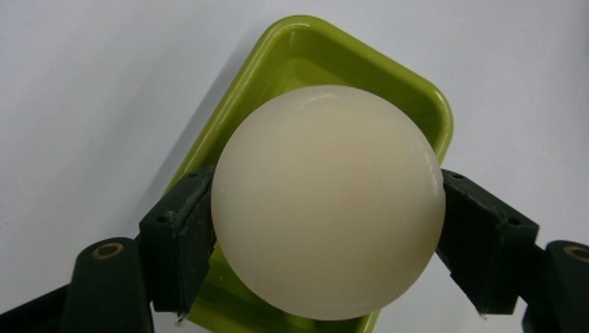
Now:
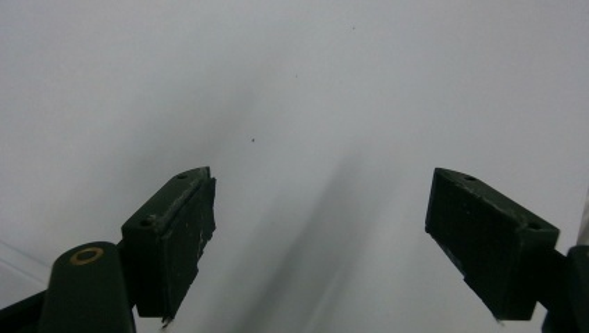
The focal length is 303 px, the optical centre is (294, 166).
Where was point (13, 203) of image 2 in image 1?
out of view
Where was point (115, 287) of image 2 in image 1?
on the gripper
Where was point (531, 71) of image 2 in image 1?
out of view
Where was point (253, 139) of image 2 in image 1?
out of view
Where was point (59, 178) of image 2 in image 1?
out of view
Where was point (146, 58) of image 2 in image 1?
out of view
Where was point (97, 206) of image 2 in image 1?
out of view
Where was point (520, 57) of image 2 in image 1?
out of view
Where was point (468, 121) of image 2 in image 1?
out of view
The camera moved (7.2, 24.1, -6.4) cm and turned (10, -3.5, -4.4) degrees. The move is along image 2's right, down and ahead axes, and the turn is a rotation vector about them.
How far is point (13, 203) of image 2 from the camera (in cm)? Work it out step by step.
Same point in image 1: out of view, so can't triangulate
Depth by eye ≈ 13.6 cm
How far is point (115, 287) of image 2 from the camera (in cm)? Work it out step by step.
Same point in image 1: it moves with the camera, so can't triangulate
Depth by eye ≈ 5.5 cm
